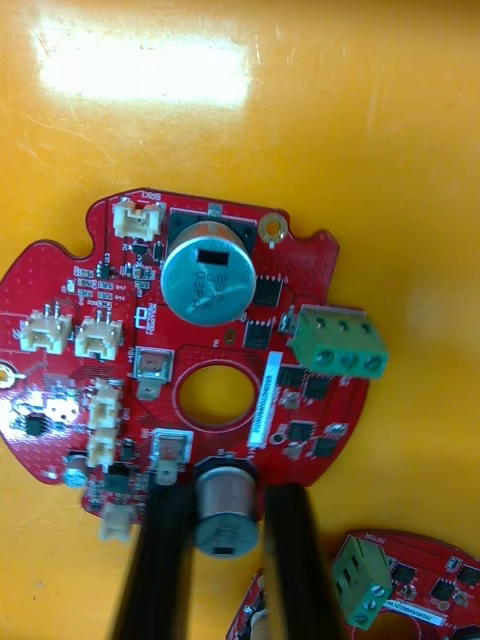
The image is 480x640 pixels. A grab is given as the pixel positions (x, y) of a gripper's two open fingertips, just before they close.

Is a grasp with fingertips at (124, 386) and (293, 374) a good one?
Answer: No

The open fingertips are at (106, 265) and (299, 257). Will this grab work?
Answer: Yes

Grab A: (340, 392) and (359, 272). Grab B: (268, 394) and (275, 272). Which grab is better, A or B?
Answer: A

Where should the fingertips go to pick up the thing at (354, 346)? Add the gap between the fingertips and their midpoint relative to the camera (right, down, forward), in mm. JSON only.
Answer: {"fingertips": [[326, 395], [341, 267]], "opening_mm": 31, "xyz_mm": [23, 6, 86]}

